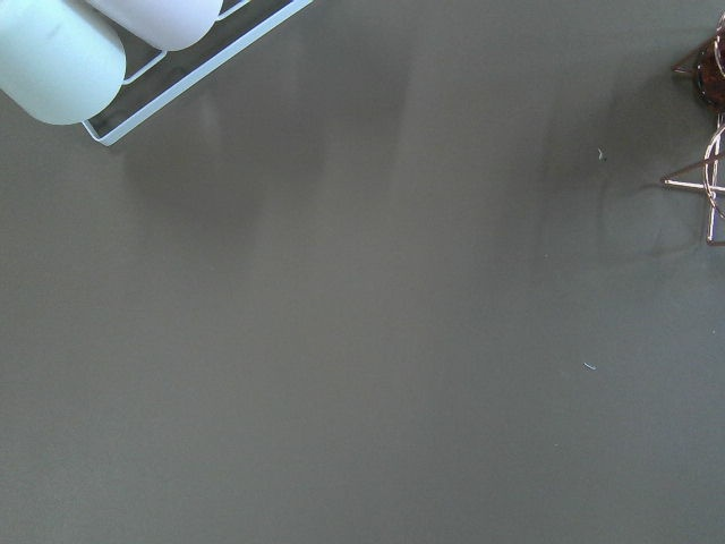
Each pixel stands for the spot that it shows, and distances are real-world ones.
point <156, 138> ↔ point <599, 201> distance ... 35 cm.
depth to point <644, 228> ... 41 cm.
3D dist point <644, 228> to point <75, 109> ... 41 cm.
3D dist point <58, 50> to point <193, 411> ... 26 cm.
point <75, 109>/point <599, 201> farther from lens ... Point <599, 201>.
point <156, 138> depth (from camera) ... 41 cm.
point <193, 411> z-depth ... 40 cm.
